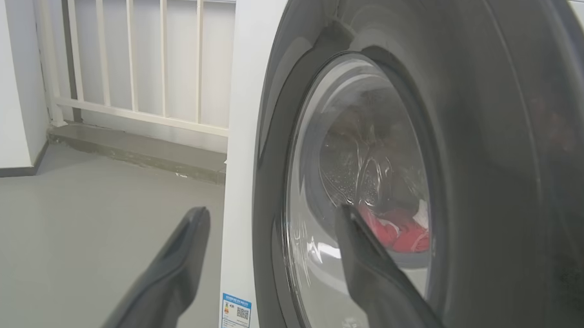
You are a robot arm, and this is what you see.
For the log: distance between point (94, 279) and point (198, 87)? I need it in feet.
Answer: It comes to 3.0ft.
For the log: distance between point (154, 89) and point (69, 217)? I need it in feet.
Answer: It comes to 2.4ft.
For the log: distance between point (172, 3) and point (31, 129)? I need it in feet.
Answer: It comes to 2.9ft.
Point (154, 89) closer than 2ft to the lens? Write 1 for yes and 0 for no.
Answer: 0
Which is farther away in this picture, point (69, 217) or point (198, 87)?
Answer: Point (198, 87), it's more distant.
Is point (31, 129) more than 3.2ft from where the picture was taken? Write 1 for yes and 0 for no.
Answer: 1
